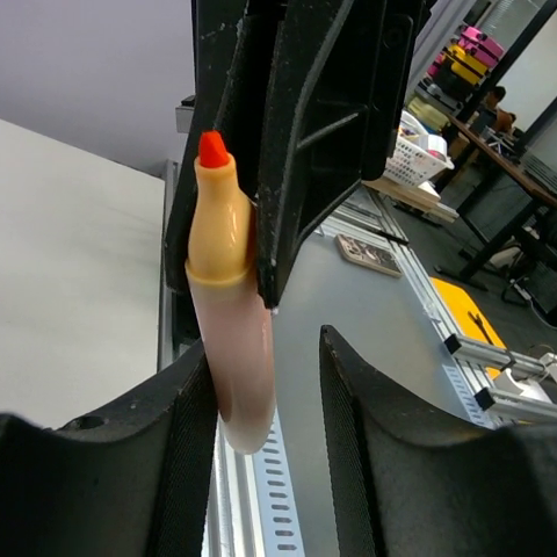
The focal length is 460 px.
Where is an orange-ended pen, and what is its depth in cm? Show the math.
Position in the image: (233, 318)
Endpoints: (192, 298), (255, 288)
Size in pixels = √((255 − 192)² + (298 − 288)²) = 64 px
Real size ≈ 1.4 cm
Distance = focal length × real size / size in pixels = 460 × 1.4 / 64 = 10.1 cm
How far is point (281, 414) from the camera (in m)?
0.490
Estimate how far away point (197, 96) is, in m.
0.102
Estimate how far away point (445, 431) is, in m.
0.070
